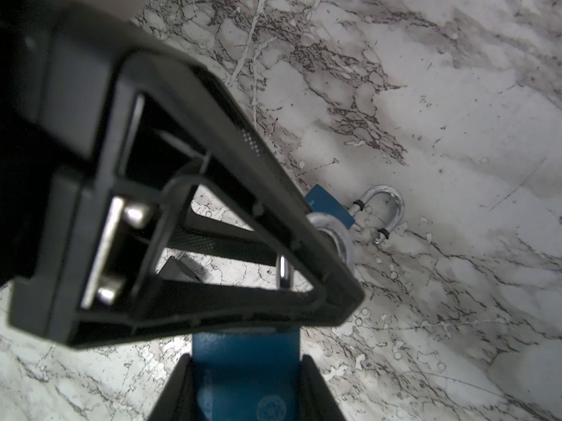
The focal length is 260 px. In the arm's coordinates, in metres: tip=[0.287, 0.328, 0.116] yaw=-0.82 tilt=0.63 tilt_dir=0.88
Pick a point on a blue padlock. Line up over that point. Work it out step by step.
Blue padlock: pixel (244, 397)
Spot straight below the gripper: (248, 370)
Error right in the image ≈ -0.001 m
Error up in the image ≈ -0.004 m
Image right, in the arm's axes = (cos(yaw), sin(yaw)) = (cos(-0.82), sin(-0.82)) = (0.682, -0.731)
Image up, in the arm's axes = (-sin(yaw), cos(yaw)) = (0.731, 0.682)
Move = error right · image right + error up · image up = -0.001 · (0.682, -0.731) + (-0.004) · (0.731, 0.682) = (-0.004, -0.002) m
Target = tip + move = (0.287, 0.328) + (-0.004, -0.002) = (0.283, 0.326) m
Length of the move = √((-0.004)² + (-0.002)²) = 0.004 m
Lined up before the move (within 0.02 m)? 0.004 < 0.02, so yes
